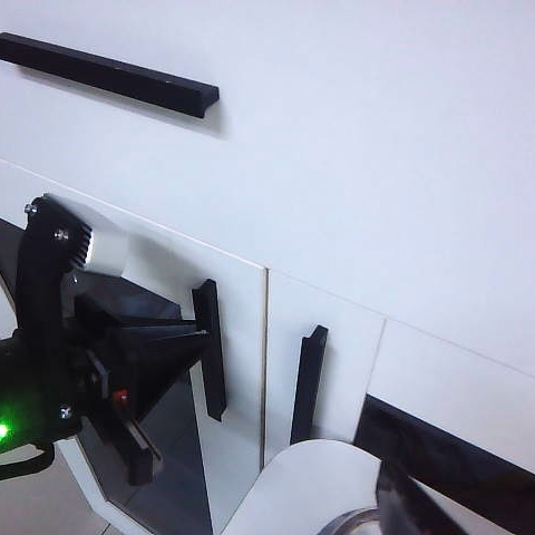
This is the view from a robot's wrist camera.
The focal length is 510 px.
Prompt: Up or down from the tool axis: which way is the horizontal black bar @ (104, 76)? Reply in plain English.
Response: It's up.

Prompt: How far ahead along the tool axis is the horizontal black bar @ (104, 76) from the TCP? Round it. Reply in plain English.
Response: The horizontal black bar @ (104, 76): 19 centimeters.

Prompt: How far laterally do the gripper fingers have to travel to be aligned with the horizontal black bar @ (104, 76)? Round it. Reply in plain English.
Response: Around 5 centimeters to the left.

